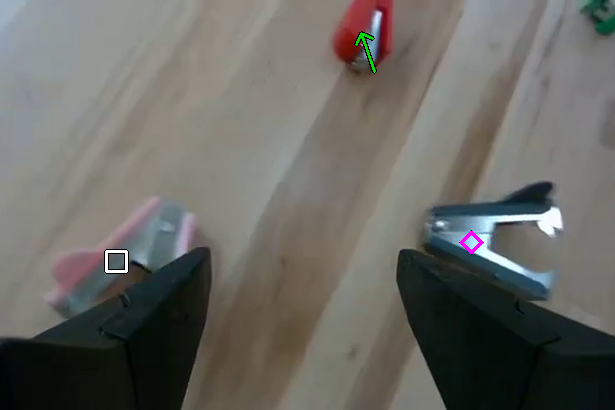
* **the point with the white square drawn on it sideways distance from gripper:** 3 inches left
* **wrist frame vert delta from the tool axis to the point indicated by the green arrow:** 3 inches up
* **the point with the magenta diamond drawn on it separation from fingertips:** 4 inches
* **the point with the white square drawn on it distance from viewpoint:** 5 inches
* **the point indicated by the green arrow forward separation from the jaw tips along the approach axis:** 4 inches
